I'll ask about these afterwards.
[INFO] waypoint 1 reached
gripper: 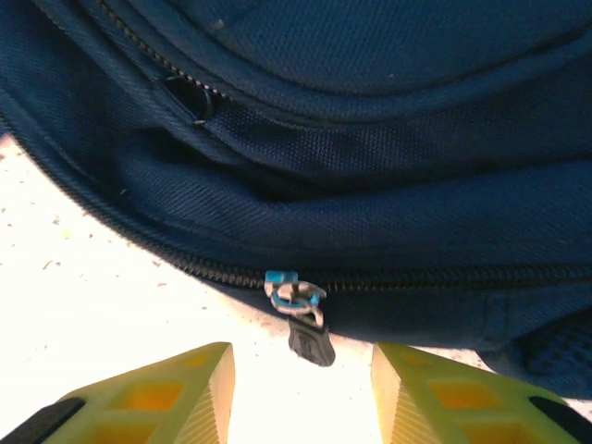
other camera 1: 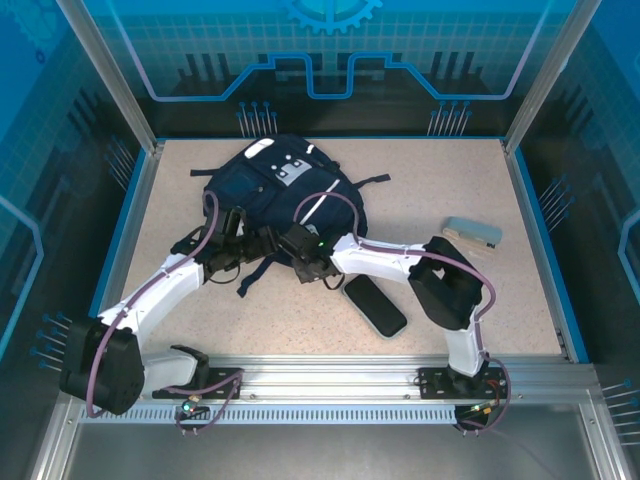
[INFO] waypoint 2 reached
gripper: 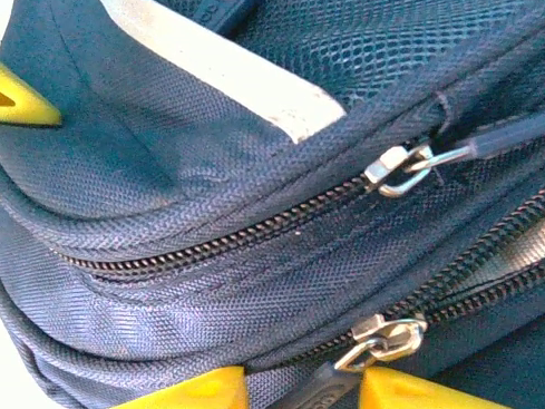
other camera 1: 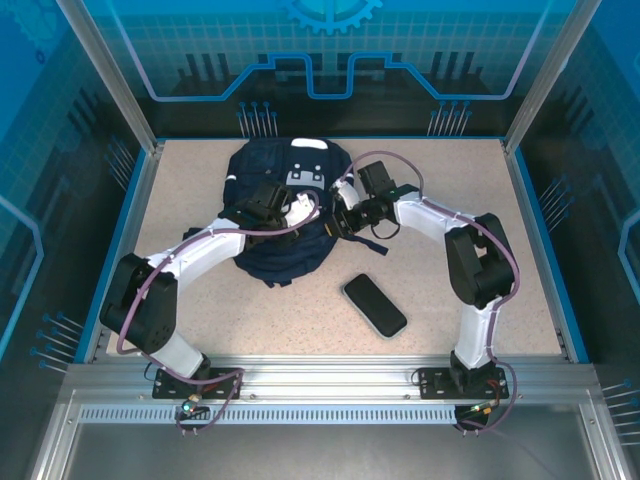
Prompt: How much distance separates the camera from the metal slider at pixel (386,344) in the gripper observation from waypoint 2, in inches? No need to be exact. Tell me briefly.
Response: Maybe 3 inches.

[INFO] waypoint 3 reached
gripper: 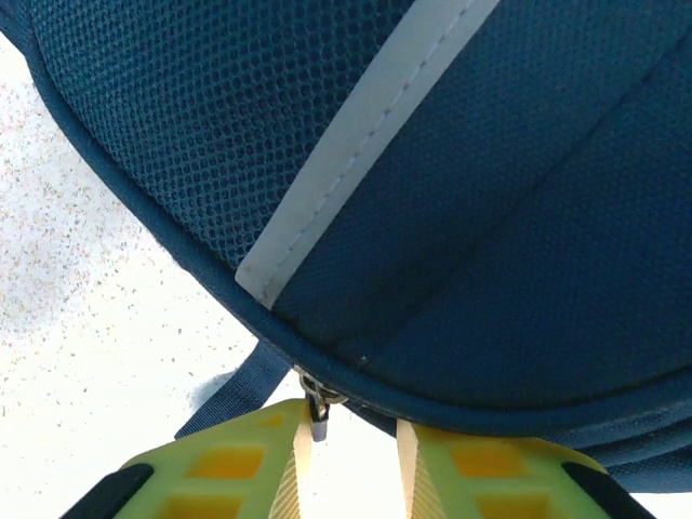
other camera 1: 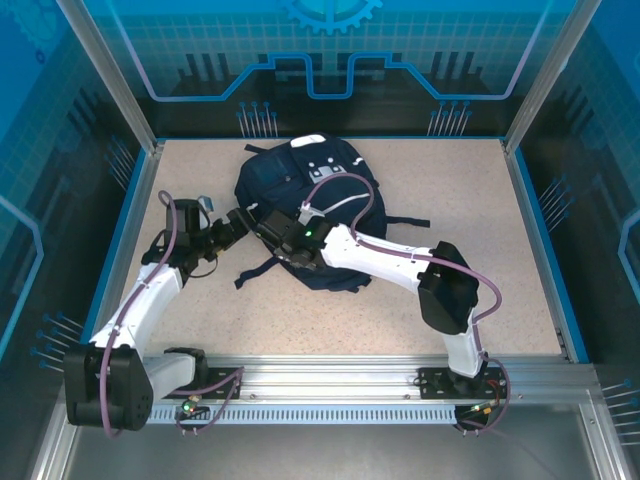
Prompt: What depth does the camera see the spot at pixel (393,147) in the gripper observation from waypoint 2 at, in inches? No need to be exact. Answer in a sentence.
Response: It's about 3 inches away.

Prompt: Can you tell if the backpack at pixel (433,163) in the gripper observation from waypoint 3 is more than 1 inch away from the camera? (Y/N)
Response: Y.

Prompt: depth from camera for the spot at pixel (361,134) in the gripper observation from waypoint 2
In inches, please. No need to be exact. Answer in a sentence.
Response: It's roughly 3 inches from the lens.

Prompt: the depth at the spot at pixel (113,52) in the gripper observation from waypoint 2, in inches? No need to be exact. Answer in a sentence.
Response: It's roughly 5 inches from the lens.

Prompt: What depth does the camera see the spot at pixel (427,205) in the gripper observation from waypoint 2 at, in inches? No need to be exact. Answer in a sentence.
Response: It's 3 inches away.

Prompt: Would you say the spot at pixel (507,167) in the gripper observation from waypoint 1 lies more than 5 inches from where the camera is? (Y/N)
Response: N.

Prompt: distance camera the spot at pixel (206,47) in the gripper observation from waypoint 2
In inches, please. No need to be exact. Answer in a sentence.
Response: I'd say 4 inches.

